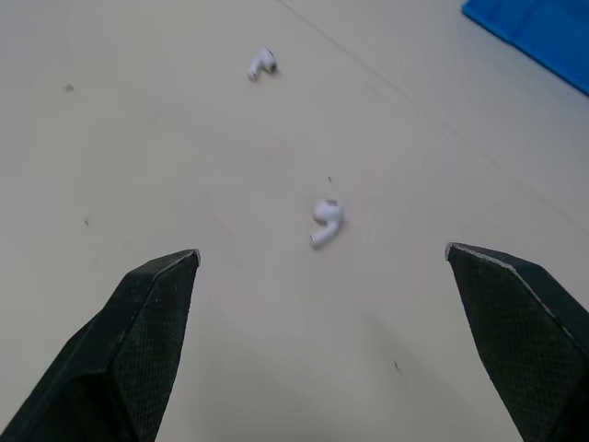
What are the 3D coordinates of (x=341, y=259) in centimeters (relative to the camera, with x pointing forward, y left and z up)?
(20.4, -2.6, -2.0)

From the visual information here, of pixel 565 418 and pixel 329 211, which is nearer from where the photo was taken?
pixel 565 418

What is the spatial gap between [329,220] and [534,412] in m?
0.158

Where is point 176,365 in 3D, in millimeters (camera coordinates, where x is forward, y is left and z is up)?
(84, 28, -33)

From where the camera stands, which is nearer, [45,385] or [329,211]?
[45,385]

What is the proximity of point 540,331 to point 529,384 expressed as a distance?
0.037ft

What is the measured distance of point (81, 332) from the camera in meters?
0.062

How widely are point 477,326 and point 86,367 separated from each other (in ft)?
0.275

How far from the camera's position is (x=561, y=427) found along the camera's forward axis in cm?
6.0

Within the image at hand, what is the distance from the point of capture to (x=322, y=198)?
22.7cm

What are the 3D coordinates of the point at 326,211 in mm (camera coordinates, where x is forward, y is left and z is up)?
(221, -19, 7)

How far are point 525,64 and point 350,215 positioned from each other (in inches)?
13.37

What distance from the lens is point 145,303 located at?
0.068m

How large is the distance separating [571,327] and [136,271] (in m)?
0.084

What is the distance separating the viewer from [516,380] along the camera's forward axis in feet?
0.234

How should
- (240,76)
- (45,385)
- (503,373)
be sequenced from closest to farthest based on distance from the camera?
1. (45,385)
2. (503,373)
3. (240,76)

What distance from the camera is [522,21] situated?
1.366 ft

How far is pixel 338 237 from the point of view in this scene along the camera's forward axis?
0.699 feet

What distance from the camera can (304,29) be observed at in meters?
0.339

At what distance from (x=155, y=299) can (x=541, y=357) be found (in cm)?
7.4

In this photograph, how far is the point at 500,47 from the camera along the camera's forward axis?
1.353ft

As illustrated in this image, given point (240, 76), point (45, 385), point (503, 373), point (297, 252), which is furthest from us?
point (240, 76)

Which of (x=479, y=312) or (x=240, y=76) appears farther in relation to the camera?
(x=240, y=76)
